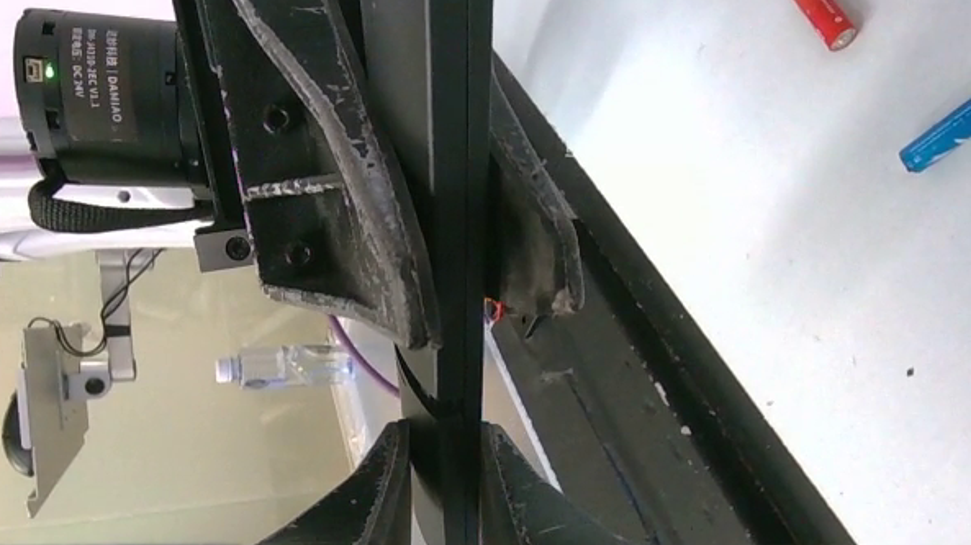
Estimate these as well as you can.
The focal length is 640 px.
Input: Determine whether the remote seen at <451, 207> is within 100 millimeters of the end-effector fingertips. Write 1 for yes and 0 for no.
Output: 1
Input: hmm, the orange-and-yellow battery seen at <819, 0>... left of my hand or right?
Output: Right
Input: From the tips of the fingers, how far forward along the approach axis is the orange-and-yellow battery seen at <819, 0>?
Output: 7.1 inches
